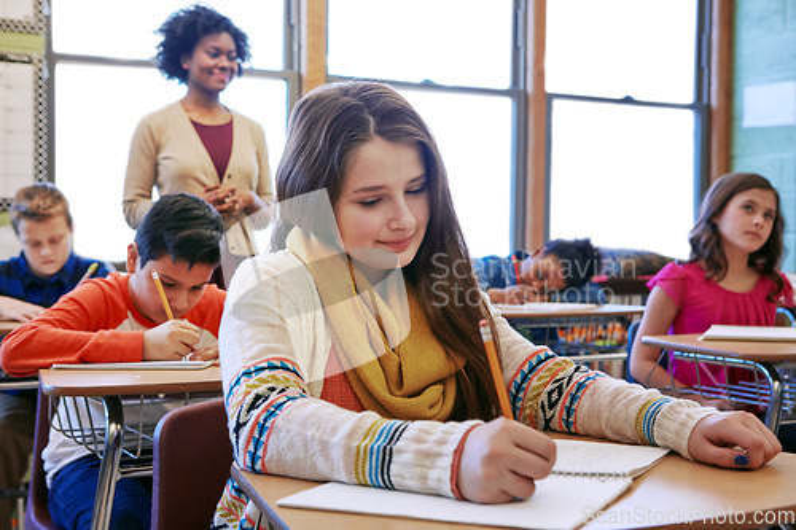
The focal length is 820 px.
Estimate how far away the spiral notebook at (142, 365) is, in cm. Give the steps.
Endpoints: (50, 366), (214, 365)
Real span ≈ 35.1 cm
Apparent span = √((214 − 50)² + (366 − 365)²) = 164 px
Depth = focal length × real span / apparent span = 820 × 35.1 / 164 = 175.5 cm
